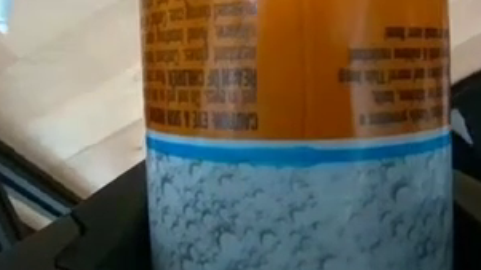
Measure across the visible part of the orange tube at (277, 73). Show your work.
Real span ≈ 4.4 cm
Edge pixels: (144, 76), (447, 70)
Span in the image = √((447 − 144)² + (76 − 70)²) = 303 px
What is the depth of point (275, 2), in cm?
6.5
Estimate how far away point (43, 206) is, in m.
0.426
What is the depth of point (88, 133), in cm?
41.1
